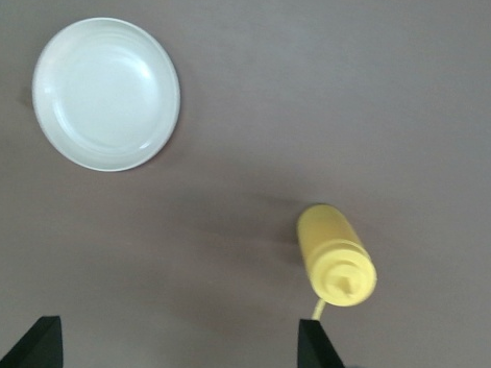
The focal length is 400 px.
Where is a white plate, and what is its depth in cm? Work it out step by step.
Location: (106, 87)
Opposite edges: (105, 18), (105, 170)
Apparent size = 170 - 18 = 152 px
True size ≈ 19.8 cm
Depth = focal length * true size / apparent size = 400 * 19.8 / 152 = 52.1 cm
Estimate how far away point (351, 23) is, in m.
0.495
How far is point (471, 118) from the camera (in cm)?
50.0
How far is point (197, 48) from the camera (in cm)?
52.5
